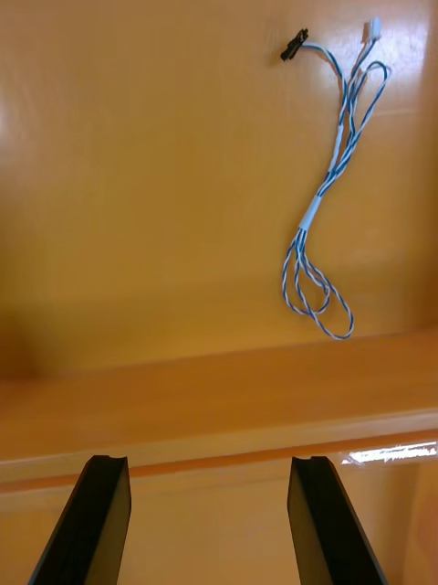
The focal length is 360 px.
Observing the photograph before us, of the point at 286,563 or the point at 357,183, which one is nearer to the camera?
the point at 357,183

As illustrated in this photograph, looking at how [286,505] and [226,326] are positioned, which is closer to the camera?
[226,326]

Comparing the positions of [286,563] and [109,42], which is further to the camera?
[286,563]

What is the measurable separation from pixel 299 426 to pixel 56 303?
0.513 feet

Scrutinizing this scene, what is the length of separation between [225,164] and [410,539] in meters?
0.365

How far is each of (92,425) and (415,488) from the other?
275mm

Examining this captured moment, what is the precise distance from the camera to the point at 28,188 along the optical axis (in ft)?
0.627

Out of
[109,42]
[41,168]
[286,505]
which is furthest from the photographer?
[286,505]

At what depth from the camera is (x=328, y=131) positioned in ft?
0.616

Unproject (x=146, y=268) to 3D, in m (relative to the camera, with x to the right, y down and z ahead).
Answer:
(-0.038, -0.014, 0.212)

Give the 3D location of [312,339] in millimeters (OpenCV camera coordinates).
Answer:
(67, 31, 238)

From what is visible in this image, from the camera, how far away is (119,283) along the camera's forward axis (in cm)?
21.5

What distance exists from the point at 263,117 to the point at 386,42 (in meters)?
0.068

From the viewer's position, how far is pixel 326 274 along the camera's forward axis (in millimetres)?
220

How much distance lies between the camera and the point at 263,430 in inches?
7.21

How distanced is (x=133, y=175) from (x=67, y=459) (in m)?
0.152

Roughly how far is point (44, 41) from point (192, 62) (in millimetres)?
69

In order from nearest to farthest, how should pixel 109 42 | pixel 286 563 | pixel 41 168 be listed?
pixel 109 42 < pixel 41 168 < pixel 286 563

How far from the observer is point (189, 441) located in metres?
0.183

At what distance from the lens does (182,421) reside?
19.3 centimetres

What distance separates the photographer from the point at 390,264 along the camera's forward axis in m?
0.220

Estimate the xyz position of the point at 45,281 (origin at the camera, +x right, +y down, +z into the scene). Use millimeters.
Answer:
(-98, -7, 212)

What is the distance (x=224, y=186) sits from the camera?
19.6 centimetres
